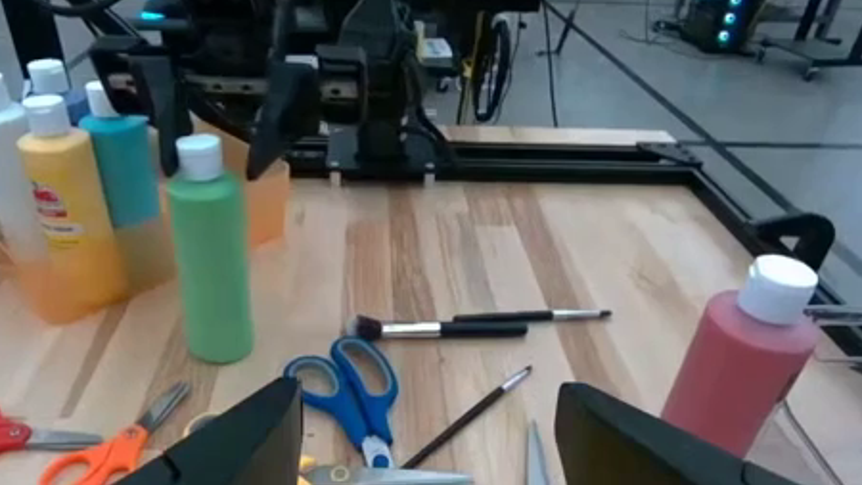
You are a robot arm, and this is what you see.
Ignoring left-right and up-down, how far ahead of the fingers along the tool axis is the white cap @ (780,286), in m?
0.167 metres
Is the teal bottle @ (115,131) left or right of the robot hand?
left
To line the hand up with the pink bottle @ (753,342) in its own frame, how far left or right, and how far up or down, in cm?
16.4 centimetres right, then 6.2 centimetres down
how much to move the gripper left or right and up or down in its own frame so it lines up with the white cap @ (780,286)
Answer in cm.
17.2 centimetres right, then 3.6 centimetres down
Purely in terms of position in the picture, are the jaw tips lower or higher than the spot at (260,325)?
lower
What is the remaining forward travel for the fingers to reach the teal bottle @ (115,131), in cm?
39.0 centimetres
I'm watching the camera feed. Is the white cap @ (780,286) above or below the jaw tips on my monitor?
above
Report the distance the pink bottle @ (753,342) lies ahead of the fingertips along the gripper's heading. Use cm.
16.4 centimetres
